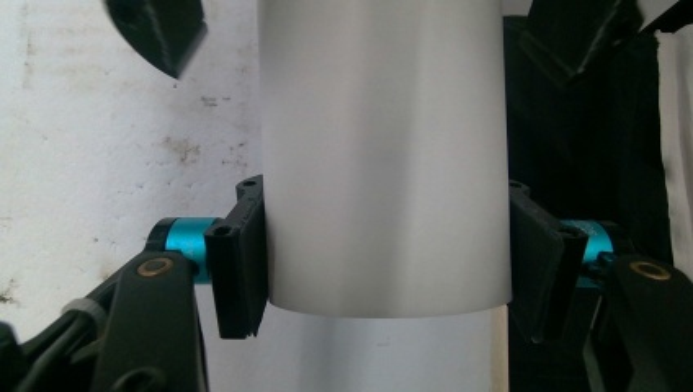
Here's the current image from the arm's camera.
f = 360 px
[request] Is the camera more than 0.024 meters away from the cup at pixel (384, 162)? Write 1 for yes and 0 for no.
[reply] 1
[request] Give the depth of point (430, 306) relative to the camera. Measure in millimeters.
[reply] 59 millimeters.
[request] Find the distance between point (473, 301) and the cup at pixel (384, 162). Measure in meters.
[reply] 0.029 meters.
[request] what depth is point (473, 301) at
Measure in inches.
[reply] 2.5 inches.
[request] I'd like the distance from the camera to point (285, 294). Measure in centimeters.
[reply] 6.7 centimeters.
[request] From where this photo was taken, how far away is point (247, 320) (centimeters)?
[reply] 6.5 centimeters.
